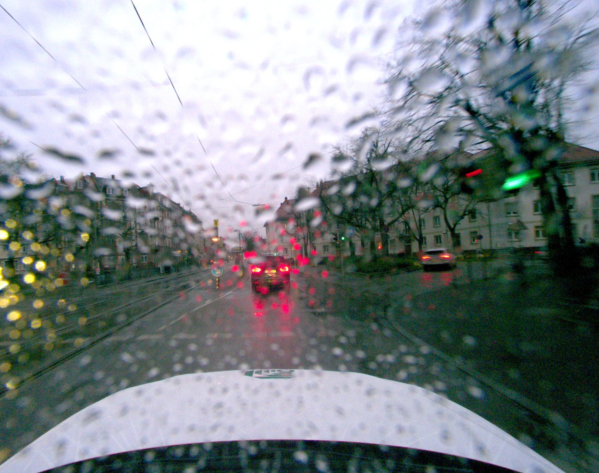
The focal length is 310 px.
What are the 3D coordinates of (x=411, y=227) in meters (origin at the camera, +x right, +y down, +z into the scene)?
(16.68, -1.25, 49.27)

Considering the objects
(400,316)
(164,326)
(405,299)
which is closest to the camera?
(164,326)

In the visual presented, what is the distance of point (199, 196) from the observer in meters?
16.6

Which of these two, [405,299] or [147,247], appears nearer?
[405,299]

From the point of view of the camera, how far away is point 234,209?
17.0 meters

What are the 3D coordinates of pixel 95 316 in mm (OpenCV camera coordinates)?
(-10772, 4145, 14883)

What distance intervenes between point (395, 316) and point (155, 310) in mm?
6849

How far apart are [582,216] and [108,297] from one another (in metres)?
48.7

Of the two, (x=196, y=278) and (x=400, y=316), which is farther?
(x=196, y=278)

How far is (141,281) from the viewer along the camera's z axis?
74.7ft

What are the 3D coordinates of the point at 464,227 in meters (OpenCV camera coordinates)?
(22.74, -1.07, 46.18)

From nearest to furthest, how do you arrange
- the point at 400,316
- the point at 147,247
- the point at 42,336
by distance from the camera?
the point at 400,316 < the point at 42,336 < the point at 147,247

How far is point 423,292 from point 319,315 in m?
5.35

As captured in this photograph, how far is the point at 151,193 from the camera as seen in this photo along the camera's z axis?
66555 millimetres

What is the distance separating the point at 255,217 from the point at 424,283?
29.3 feet

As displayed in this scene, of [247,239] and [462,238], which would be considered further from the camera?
[462,238]

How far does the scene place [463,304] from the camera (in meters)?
8.41

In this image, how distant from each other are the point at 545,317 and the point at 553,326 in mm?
735

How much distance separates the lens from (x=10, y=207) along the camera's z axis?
26858 mm

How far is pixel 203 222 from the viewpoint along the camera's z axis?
16.5m

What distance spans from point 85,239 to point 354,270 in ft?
57.4

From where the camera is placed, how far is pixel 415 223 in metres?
54.9

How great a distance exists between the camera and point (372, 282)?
1585 cm
